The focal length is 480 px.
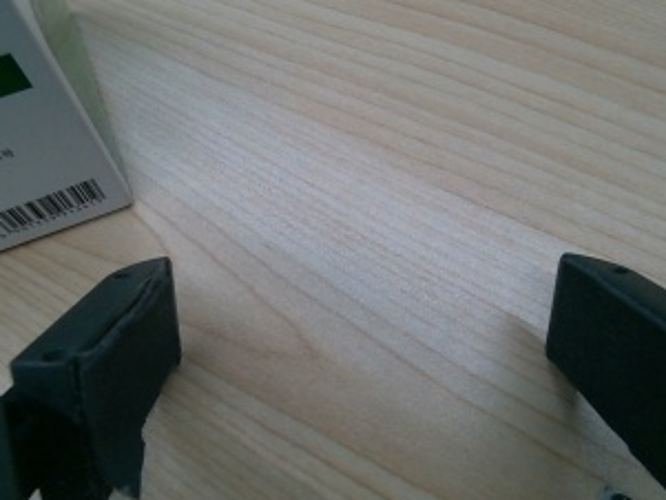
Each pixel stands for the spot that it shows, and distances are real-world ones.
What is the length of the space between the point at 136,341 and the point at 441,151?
0.094 meters

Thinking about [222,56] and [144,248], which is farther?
[222,56]

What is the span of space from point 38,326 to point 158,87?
75 millimetres

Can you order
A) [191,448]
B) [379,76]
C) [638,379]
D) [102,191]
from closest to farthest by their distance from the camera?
[638,379] → [191,448] → [102,191] → [379,76]

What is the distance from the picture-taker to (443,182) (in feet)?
0.419

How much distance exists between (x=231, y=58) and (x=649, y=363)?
133mm

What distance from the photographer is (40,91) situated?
0.303 feet

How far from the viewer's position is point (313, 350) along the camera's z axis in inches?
4.20

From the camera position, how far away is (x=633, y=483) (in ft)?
0.316

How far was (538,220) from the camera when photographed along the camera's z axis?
4.86 inches

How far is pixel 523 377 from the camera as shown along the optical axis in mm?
105

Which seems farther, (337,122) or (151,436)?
(337,122)

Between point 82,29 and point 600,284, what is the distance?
6.45 inches

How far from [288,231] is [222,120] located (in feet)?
0.134

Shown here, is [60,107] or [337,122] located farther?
[337,122]

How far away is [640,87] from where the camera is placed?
0.475ft

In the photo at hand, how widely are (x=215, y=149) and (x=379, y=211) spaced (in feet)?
0.157

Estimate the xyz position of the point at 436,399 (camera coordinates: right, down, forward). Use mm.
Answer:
(22, 32, 103)

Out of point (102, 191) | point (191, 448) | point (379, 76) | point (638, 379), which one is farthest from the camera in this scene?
point (379, 76)

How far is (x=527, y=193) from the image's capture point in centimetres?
12.7

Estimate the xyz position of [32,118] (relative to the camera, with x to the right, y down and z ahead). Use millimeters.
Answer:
(-61, -27, 96)

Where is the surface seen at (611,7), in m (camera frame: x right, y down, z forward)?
(0.094, -0.081, 0.162)

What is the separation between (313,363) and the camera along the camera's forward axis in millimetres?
105
